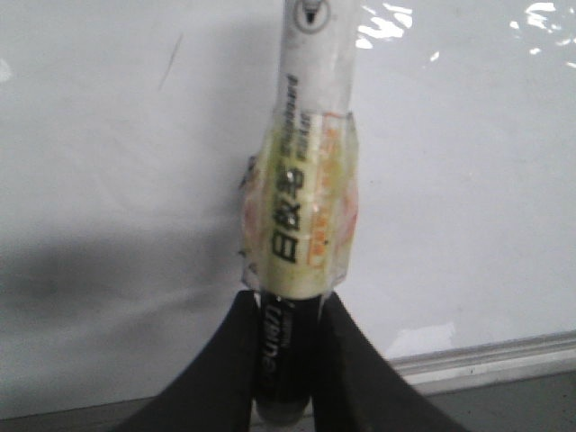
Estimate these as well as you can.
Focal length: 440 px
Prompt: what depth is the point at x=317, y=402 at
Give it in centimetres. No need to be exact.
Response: About 10 cm.

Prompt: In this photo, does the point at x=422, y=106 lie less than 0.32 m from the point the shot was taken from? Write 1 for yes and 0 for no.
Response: 1

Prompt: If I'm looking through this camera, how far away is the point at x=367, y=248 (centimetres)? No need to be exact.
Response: 16 cm.

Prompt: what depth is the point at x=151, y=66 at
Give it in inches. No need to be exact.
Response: Somewhere near 5 in.

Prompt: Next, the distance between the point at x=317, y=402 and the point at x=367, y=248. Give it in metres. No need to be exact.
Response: Straight line: 0.07 m.

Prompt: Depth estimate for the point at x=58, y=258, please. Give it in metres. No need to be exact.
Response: Close to 0.15 m.

